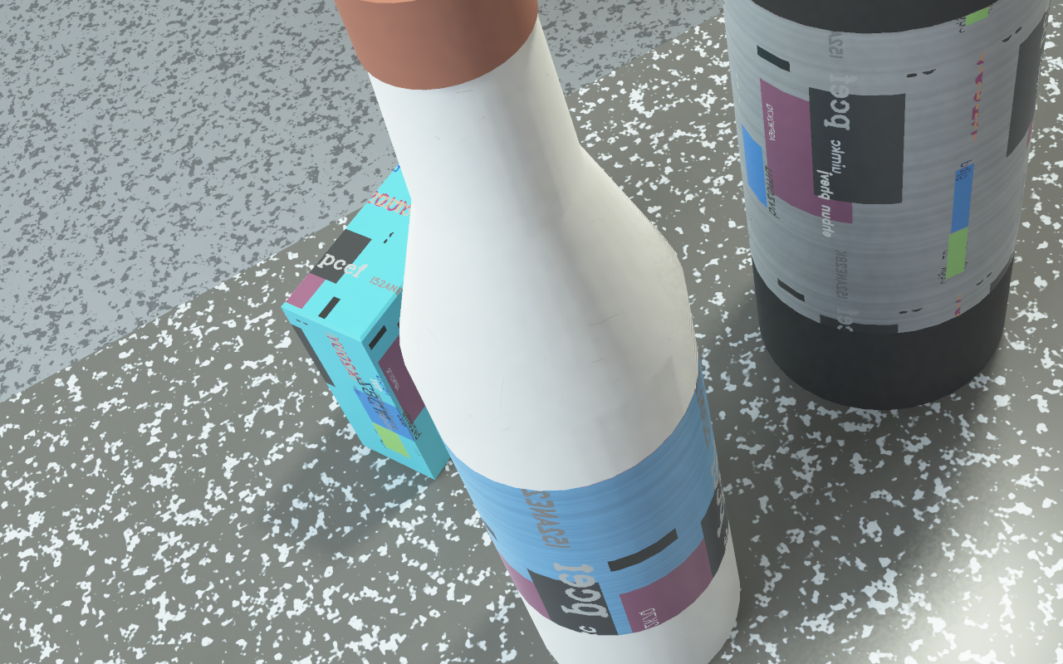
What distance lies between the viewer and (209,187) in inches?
73.25

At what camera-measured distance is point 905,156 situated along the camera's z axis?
0.305 meters

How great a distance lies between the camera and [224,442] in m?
0.438

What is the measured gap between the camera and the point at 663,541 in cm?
29.6

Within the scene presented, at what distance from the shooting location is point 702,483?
0.297 metres

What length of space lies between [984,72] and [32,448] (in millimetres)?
334

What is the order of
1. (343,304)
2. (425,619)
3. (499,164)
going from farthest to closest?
(425,619) > (343,304) > (499,164)

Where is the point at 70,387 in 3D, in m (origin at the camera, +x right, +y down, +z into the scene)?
(-0.165, 0.020, 0.467)

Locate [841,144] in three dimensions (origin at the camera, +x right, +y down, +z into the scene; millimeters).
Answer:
(73, -44, 306)

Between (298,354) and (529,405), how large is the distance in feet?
0.731

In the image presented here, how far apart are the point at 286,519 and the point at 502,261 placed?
0.213 m

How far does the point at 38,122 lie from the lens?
2.028m

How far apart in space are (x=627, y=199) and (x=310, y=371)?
0.222m

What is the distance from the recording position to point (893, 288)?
34.6 centimetres

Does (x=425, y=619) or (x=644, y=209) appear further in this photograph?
(x=644, y=209)

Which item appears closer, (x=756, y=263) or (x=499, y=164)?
(x=499, y=164)

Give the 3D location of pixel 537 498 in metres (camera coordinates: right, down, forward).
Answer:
(0.001, 0.035, 0.271)

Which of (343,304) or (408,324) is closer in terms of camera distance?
(408,324)

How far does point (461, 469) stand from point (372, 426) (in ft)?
0.412

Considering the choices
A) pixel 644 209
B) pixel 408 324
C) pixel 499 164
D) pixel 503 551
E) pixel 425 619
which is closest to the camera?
pixel 499 164

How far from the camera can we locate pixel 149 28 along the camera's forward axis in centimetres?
211.1

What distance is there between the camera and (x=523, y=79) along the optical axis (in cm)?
20.5

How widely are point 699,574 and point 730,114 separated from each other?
21.3 cm
